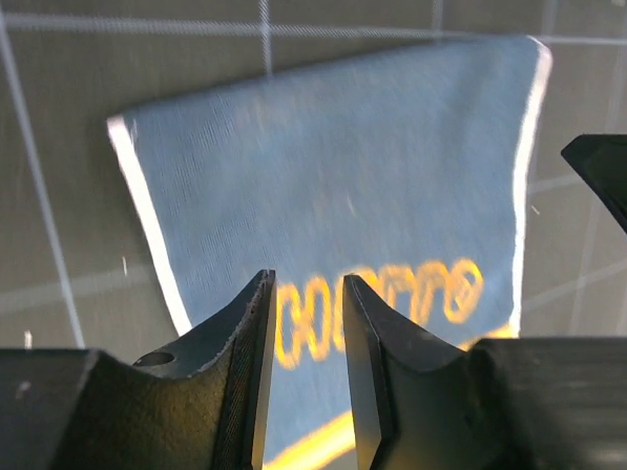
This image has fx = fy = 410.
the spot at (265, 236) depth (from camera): 22.1 cm
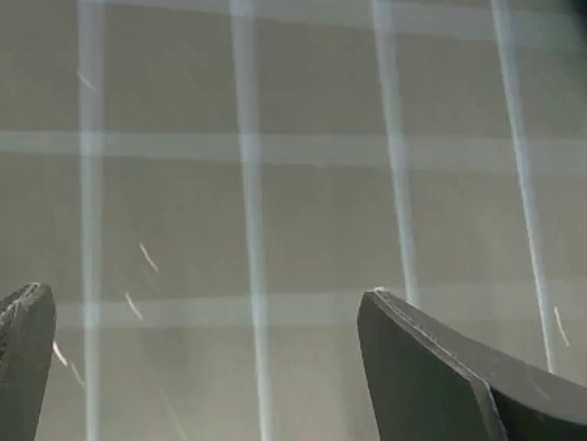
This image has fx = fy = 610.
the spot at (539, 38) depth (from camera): 51.6 cm
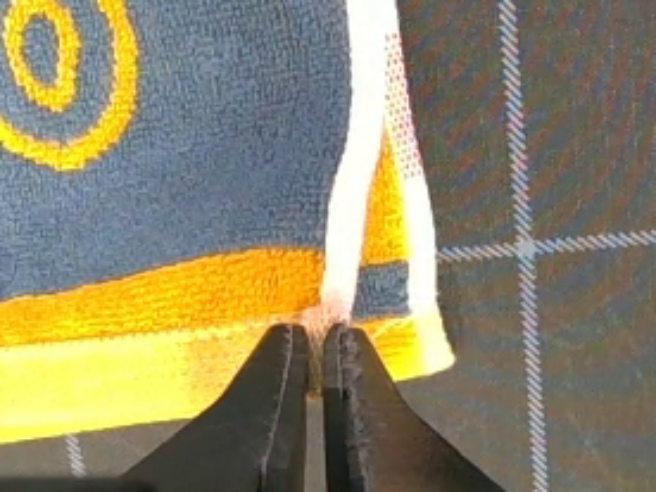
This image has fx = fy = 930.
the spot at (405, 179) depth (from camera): 18.4 cm
